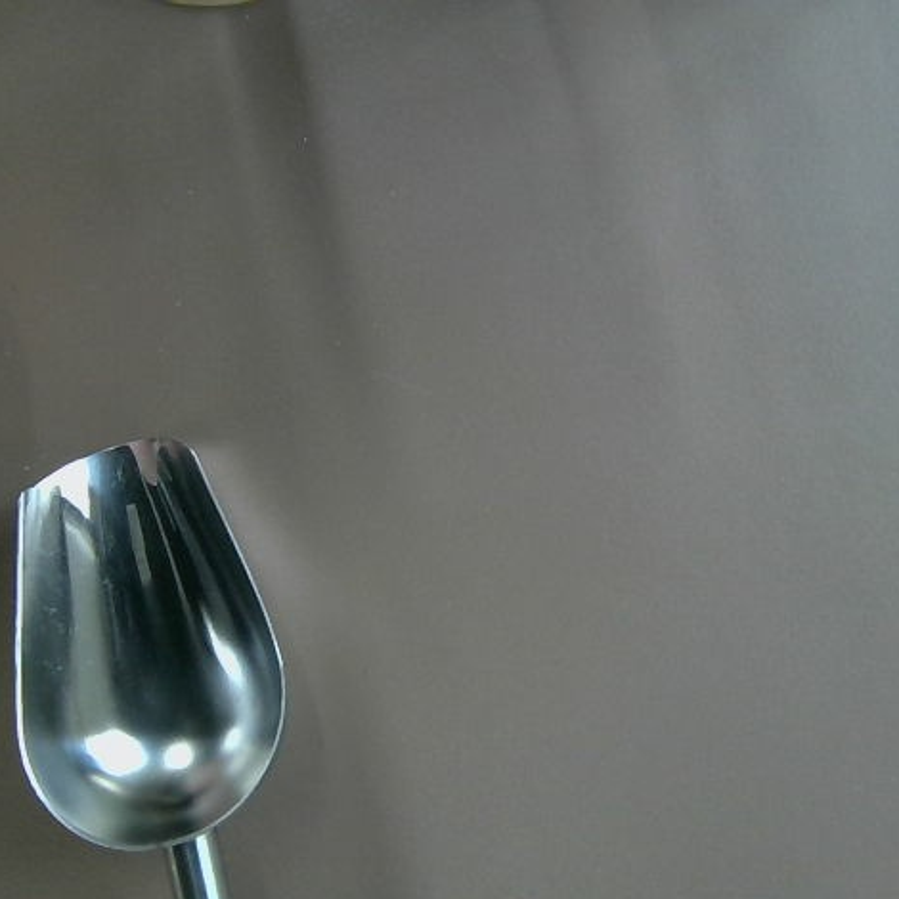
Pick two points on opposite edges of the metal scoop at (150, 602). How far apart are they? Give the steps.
Actual size ≈ 14.7 cm
Edges: (150, 440), (150, 846)
Apparent size = 846 - 440 = 406 px
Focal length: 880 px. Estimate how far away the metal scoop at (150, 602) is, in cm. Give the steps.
Distance = focal length * actual size / apparent size = 880 * 14.7 / 406 = 31.9 cm
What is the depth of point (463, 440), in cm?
35.2
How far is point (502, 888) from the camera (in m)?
0.347
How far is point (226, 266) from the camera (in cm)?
35.6
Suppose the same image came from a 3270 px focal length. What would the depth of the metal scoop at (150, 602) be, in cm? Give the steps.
Distance = focal length * actual size / apparent size = 3270 * 14.7 / 406 = 118.4 cm
